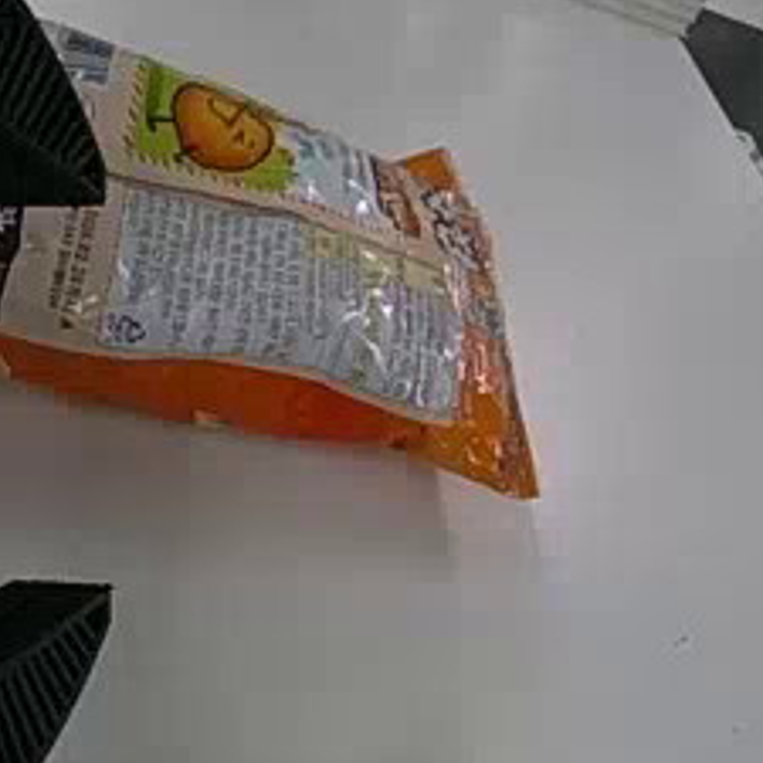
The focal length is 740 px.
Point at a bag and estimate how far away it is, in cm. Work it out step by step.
Position in the image: (276, 293)
Edge pixels: (154, 415), (201, 79)
Apparent span = √((201 − 154)² + (415 − 79)²) = 339 px
Physical span ≈ 11.0 cm
Depth = focal length × physical span ÷ apparent span = 740 × 11.0 ÷ 339 = 24.0 cm
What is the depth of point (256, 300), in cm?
21.5
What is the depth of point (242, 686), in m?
0.216
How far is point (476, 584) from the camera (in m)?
0.262
